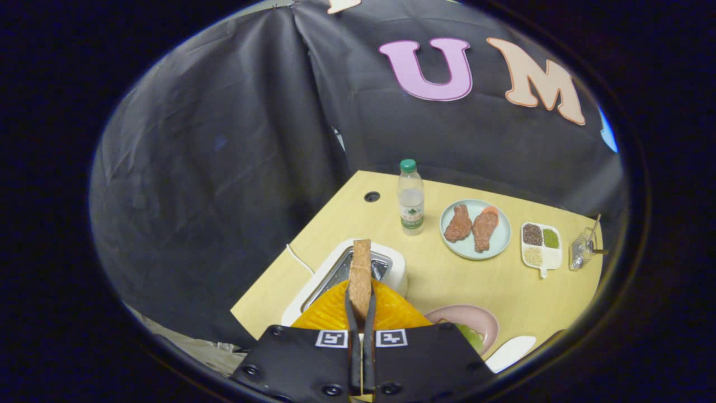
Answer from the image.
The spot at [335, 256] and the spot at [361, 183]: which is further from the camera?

the spot at [361, 183]

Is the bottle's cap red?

No, it's green

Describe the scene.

A gripper holds a brown piece of bread near a white toaster on a pale wooden table. Also on the table are a clear bottle, a pale blue plate with two pieces of meat, a white divided dish, a pinkish plate and a small clear container. Black cloth hangs behind, decorated with large letters.

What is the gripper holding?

A brown slice of bread

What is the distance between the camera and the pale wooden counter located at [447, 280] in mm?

351 mm

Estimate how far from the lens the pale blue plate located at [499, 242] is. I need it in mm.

370 mm

